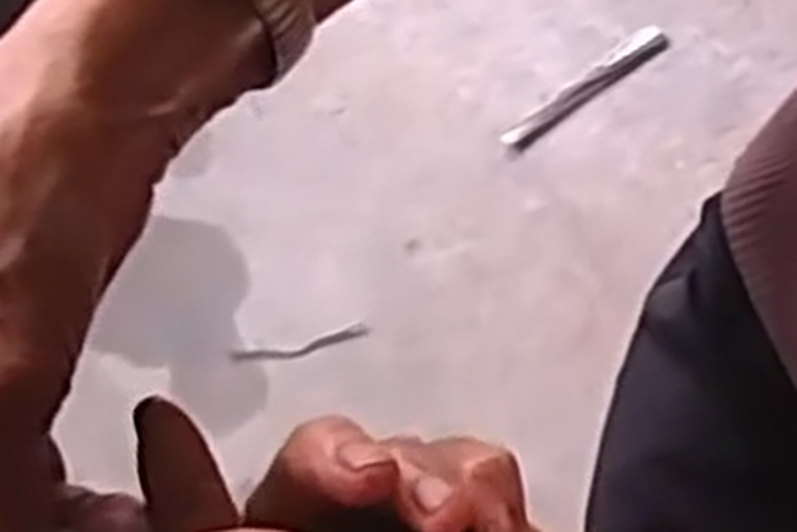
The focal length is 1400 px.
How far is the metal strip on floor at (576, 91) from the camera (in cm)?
119.9
